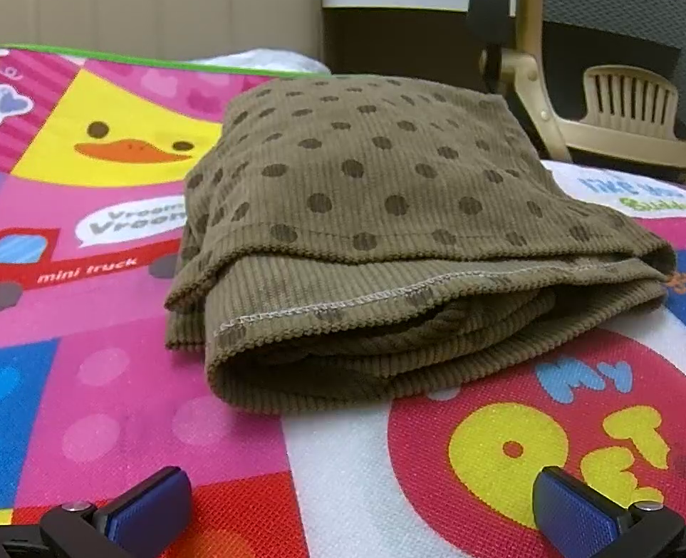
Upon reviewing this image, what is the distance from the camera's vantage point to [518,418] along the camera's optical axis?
0.571 ft

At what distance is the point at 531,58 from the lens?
849 mm

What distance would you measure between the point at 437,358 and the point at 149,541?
0.112 metres

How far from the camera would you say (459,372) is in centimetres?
18.9

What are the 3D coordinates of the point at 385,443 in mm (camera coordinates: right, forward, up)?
(14, 166, -52)

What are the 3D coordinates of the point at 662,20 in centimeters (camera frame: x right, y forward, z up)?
(55.8, 76.3, 48.6)

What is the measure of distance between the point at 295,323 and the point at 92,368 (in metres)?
0.099

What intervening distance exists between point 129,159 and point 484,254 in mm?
344

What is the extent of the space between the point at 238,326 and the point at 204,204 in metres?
0.093

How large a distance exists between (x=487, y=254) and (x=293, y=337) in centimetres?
8.5

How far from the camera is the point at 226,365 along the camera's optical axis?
0.555 ft

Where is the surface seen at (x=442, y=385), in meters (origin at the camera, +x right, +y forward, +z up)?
(0.035, 0.187, -0.037)

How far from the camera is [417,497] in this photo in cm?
14.7

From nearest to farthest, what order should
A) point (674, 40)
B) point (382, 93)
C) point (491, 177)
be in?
point (491, 177)
point (382, 93)
point (674, 40)

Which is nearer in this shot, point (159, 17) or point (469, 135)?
point (469, 135)

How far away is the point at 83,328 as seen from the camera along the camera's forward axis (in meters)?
0.229

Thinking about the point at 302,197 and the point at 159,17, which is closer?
the point at 302,197

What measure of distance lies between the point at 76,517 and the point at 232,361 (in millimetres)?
90

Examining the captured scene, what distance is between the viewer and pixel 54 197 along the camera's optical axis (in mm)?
354

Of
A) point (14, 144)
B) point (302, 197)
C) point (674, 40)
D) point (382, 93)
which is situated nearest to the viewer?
point (302, 197)

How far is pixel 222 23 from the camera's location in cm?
111.1

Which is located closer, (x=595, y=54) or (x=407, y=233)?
(x=407, y=233)

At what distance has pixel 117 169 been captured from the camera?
1.361 feet
